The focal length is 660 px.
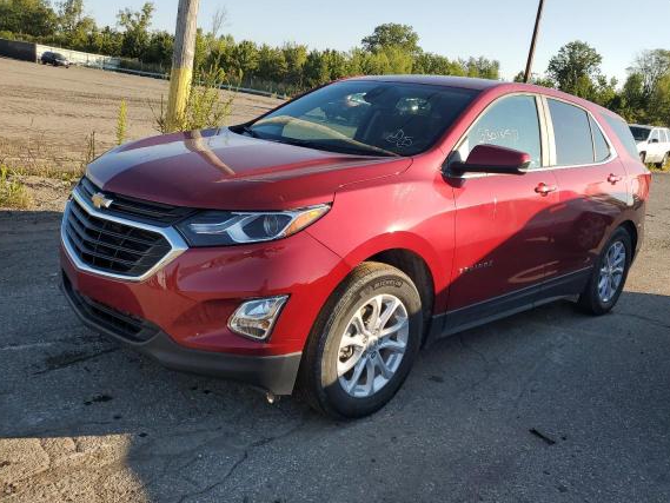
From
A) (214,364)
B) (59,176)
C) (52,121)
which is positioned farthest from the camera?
(52,121)

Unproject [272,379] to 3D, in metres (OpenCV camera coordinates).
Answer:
(-0.28, 0.58, 2.97)

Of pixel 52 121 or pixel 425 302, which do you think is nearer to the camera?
pixel 425 302

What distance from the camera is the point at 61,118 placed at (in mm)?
16304

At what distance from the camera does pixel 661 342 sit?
210 inches

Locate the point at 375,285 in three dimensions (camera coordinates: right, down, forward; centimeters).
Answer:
(20, 17, 326)

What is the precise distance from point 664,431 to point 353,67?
215 feet

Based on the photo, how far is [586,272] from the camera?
530cm

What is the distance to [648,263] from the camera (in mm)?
8424

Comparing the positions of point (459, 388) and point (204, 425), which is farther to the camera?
point (459, 388)

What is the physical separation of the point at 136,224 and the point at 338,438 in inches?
55.8

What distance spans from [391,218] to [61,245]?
1.76 metres

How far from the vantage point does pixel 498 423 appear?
3611 millimetres

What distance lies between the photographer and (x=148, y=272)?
2.89 meters

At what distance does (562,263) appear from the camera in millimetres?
4843

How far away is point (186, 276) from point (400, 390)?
1.62 m

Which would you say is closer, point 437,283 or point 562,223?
point 437,283

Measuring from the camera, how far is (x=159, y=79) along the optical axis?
2464 inches

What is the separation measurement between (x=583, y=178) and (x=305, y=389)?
2.91 m

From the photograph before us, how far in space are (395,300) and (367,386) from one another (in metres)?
0.48

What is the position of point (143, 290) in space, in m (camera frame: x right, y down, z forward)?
(-0.85, 0.17, 2.92)

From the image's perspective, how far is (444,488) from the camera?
9.68ft

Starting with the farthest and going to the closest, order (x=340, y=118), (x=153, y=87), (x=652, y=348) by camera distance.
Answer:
1. (x=153, y=87)
2. (x=652, y=348)
3. (x=340, y=118)
